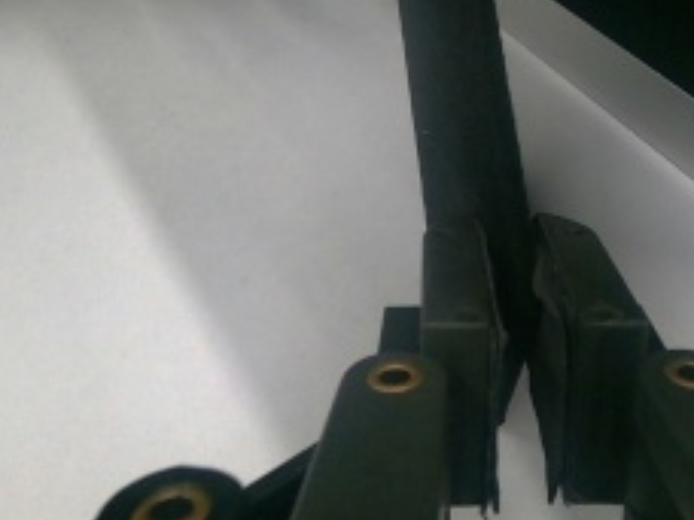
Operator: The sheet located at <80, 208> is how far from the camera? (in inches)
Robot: Its depth is about 6.9 inches.
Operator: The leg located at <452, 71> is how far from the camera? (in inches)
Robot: Its depth is about 3.6 inches.
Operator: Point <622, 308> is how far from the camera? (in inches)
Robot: Its depth is about 2.8 inches.
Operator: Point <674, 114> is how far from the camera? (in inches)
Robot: Its depth is about 5.3 inches.
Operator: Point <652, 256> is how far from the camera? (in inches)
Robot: Its depth is about 5.3 inches.
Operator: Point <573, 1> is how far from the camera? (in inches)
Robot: Its depth is about 5.7 inches.
